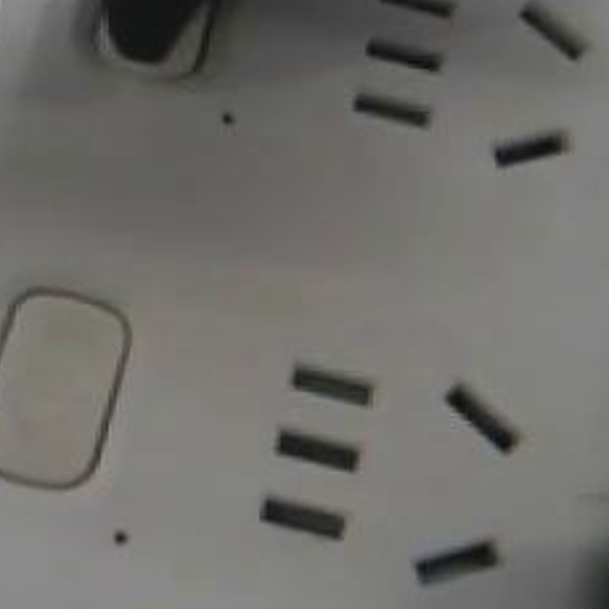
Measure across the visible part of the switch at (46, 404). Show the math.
Actual size ≈ 1.7 cm
Endpoints: (26, 480), (76, 296)
Size in the image = √((76 - 26)² + (480 - 296)²) = 191 px
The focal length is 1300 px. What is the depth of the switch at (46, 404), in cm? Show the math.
Depth = focal length · actual size / size in the image = 1300 · 1.7 / 191 = 11.6 cm
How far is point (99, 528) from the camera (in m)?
0.108
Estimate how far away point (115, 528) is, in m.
0.108
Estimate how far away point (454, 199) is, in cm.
12.0
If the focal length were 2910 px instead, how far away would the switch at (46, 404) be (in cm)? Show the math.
Depth = focal length · actual size / size in the image = 2910 · 1.7 / 191 = 25.9 cm
